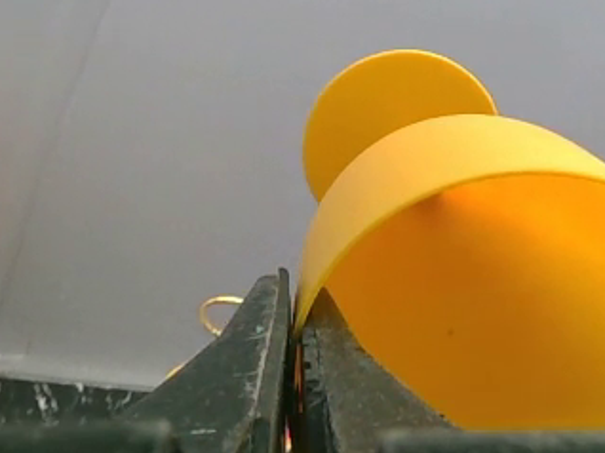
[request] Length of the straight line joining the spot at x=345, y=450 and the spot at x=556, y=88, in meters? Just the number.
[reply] 0.957
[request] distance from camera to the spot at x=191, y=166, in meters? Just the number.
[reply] 0.839
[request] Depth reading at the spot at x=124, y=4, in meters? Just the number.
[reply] 0.728
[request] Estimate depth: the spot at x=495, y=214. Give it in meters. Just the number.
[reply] 0.189
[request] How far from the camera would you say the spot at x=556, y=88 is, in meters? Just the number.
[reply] 0.949
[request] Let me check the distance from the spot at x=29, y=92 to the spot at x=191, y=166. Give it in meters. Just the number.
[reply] 0.190
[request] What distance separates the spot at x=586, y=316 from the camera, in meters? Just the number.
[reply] 0.168
